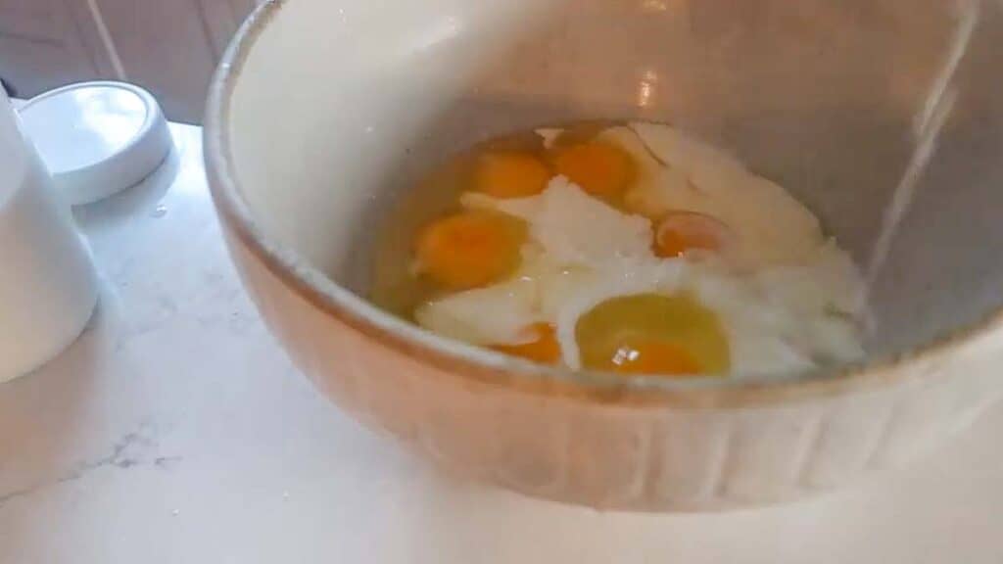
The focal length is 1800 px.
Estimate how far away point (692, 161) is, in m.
0.770
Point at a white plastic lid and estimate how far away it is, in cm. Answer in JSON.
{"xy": [97, 136], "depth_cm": 82.3}
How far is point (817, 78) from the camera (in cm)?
74.2
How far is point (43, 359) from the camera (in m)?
0.738
